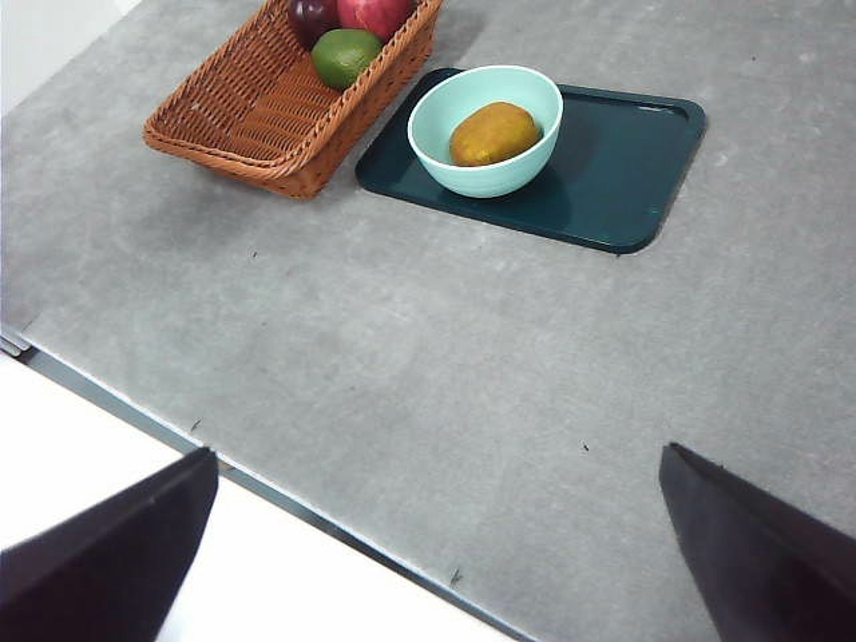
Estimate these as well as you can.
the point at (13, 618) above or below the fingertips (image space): below
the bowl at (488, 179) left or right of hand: right
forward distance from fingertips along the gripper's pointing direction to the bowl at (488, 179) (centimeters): 35.3
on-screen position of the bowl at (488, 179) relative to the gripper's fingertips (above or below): above
